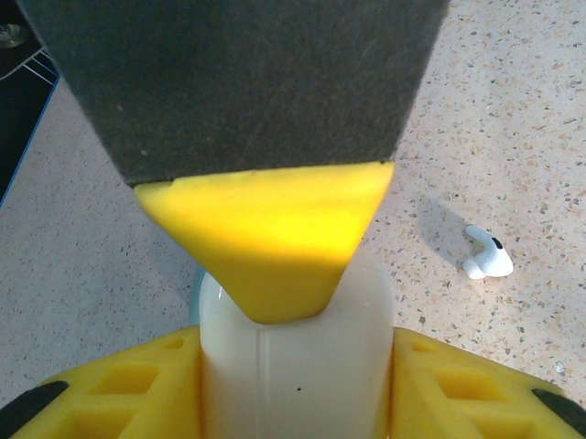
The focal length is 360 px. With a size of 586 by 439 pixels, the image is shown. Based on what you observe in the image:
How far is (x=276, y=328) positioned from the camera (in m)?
0.073

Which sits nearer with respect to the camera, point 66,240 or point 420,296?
point 420,296

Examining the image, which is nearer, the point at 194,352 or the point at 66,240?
the point at 194,352

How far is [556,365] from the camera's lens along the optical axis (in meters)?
0.164

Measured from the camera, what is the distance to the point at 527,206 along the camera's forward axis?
0.637ft

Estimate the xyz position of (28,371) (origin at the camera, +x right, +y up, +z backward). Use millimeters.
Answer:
(-236, -137, -315)

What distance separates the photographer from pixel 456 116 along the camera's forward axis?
0.232m

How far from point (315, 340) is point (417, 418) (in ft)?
0.074

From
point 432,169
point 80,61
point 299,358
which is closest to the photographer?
point 80,61

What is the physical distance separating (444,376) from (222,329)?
0.044 meters

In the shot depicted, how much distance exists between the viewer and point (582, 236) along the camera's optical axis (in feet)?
0.585

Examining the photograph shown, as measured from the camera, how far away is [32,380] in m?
0.309

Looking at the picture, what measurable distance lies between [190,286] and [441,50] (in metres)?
0.255

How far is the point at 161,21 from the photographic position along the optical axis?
0.116 feet

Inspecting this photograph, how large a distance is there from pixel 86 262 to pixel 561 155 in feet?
1.257

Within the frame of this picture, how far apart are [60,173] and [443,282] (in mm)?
435

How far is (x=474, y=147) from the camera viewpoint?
0.219 meters

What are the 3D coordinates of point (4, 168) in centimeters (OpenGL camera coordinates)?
(-40.7, 7.1, -49.7)

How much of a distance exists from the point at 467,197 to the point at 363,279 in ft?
0.534

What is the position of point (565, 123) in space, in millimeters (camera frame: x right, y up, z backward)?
(156, 55, -202)

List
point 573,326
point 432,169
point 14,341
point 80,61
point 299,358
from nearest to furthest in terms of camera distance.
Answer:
point 80,61 → point 299,358 → point 573,326 → point 432,169 → point 14,341

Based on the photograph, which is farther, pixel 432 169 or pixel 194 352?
pixel 432 169

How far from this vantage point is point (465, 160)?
0.219 metres
